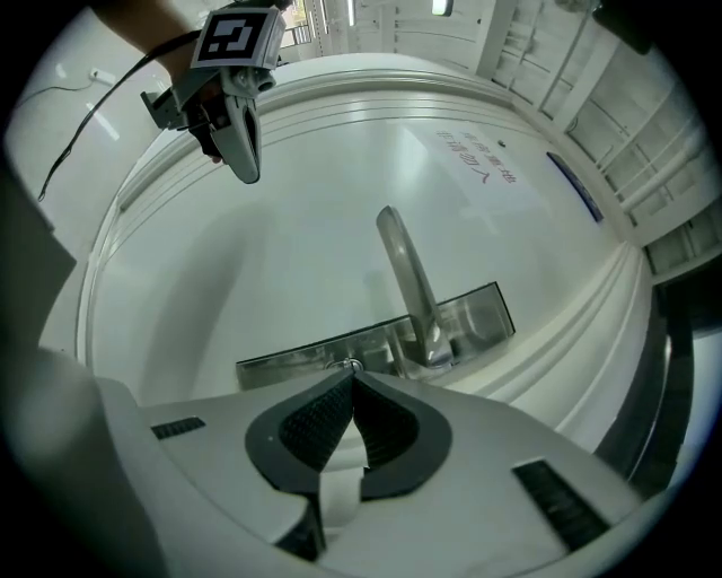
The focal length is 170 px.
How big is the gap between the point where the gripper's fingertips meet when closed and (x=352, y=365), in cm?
5.6

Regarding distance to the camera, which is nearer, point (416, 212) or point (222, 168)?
point (416, 212)

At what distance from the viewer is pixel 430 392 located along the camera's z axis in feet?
0.220

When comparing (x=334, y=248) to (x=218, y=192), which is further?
(x=218, y=192)

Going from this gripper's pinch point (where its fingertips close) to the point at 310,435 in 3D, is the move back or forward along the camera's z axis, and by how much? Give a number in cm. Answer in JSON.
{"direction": "back", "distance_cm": 4.9}

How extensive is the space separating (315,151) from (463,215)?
28.7 centimetres

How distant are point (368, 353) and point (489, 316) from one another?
0.147 m

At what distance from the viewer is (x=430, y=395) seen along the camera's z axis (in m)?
0.064

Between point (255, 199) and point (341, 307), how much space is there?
0.767ft

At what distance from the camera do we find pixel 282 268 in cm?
20.0

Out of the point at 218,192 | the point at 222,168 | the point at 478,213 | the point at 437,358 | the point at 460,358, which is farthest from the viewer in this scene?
the point at 222,168

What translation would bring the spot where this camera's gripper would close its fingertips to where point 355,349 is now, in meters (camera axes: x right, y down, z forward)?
(0.003, 0.010, 0.057)

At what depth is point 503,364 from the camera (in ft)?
0.465

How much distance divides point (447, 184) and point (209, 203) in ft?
1.433

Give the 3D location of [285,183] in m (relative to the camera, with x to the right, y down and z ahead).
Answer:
(-0.123, -0.171, 0.246)

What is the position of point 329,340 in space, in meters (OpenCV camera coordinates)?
(-0.031, 0.057, 0.173)

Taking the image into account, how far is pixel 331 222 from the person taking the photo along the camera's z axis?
0.713 ft

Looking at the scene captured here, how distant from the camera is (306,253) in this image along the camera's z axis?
205 millimetres

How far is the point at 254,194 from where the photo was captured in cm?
24.3

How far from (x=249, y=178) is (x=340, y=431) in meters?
0.254

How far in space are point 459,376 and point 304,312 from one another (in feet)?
0.601

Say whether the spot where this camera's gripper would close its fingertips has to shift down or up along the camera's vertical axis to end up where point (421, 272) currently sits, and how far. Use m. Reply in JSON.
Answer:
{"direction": "up", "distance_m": 0.063}

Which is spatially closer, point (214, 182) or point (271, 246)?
point (271, 246)

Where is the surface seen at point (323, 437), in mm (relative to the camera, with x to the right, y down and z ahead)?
(-17, 73, 65)

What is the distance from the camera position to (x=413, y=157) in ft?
0.847

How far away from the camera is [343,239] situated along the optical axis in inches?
8.24

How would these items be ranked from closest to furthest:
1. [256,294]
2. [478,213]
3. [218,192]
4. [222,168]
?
[256,294]
[478,213]
[218,192]
[222,168]
